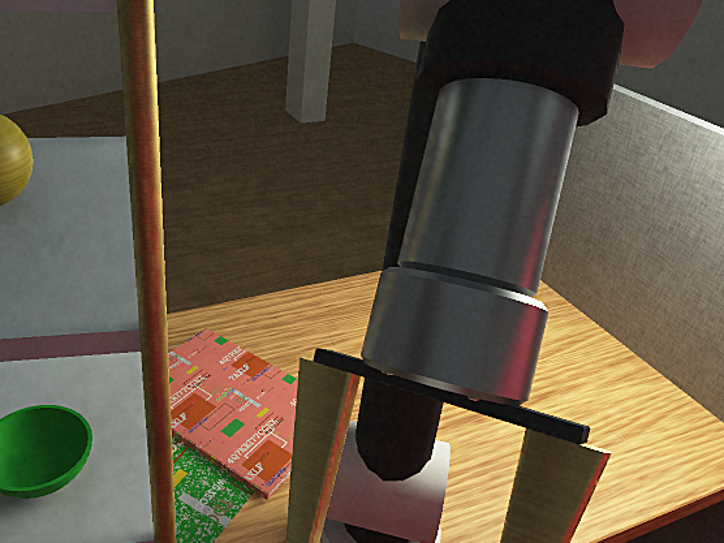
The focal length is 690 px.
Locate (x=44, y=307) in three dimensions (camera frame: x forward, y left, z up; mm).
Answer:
(367, 177, -21)

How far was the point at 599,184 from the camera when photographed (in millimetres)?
1039

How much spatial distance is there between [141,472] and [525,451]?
35.2 centimetres

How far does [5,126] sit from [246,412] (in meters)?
0.492

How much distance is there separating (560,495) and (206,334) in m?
0.755

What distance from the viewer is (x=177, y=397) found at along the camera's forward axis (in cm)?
83.1

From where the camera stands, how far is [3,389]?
0.553 m

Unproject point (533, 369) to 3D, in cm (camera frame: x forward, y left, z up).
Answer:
(25.4, -6.0, -3.5)

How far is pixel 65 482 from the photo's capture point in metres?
0.463

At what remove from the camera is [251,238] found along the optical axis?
246.5cm

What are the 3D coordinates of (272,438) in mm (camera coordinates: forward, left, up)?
(799, 105, -194)

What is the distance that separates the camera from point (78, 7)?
0.266 m

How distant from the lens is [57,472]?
489mm

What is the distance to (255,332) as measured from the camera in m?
0.973

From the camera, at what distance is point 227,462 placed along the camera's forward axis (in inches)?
29.91
